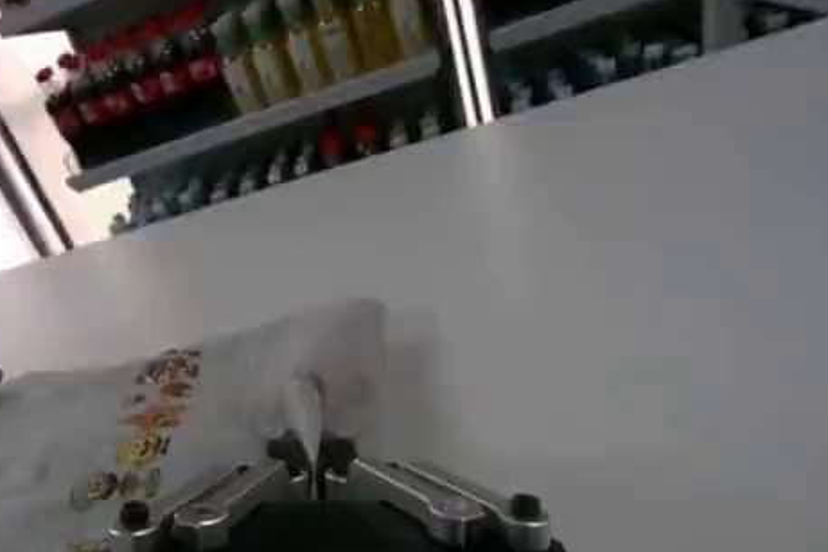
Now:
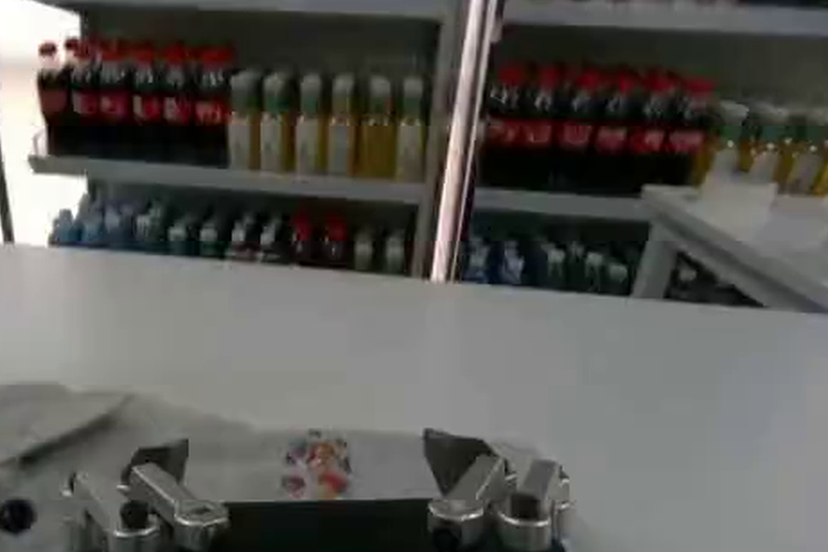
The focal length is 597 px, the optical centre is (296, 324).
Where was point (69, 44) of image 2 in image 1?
[61, 62]
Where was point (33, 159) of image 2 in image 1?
[70, 180]
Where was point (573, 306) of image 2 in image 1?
[571, 108]
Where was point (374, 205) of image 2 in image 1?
[395, 93]
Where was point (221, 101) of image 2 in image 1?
[210, 53]
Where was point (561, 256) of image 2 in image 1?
[613, 62]
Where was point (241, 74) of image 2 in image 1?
[220, 18]
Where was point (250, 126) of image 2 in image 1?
[244, 66]
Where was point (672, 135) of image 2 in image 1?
out of view
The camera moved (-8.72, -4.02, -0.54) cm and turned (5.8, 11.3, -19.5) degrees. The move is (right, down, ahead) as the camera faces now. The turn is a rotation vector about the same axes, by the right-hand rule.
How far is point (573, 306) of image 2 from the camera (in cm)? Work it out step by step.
Same point in image 1: (571, 108)
Lens distortion: small
Without the rotation = (571, 108) rotated by (-5.8, -11.3, 19.5) degrees = (476, 261)
Disparity in x = 476 − 573 = -97 px
Pixels from centre = 476 − 296 = 180 px
Depth = (focal length × move right − pixels from centre × move ahead) / disparity = (597 × (-8.72) − 180 × (-0.54)) / (-97) = (-5205.84 − (-97.2)) / (-97) = -5108.64 / (-97) = 52.7 cm
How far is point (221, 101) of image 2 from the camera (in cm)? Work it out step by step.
Same point in image 1: (210, 53)
Lens distortion: small
Without the rotation = (210, 53) rotated by (-5.8, -11.3, 19.5) degrees = (180, 82)
Disparity in x = 180 − 221 = -41 px
Pixels from centre = 180 − 296 = -116 px
Depth = (focal length × move right − pixels from centre × move ahead) / disparity = (597 × (-8.72) − (-116) × (-0.54)) / (-41) = (-5205.84 − 62.64) / (-41) = -5268.48 / (-41) = 128.5 cm
